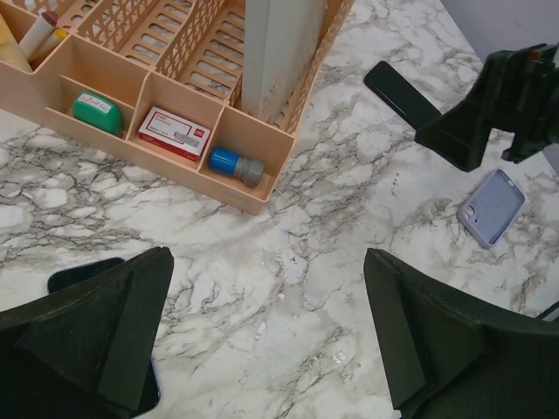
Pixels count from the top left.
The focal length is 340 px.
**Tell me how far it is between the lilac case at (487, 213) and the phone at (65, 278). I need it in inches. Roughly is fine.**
23 in.

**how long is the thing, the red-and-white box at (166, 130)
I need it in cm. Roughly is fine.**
7 cm.

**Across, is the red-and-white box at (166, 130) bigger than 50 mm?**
Nope.

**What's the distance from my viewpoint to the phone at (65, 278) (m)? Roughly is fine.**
0.32 m.

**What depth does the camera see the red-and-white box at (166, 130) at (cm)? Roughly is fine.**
37 cm.

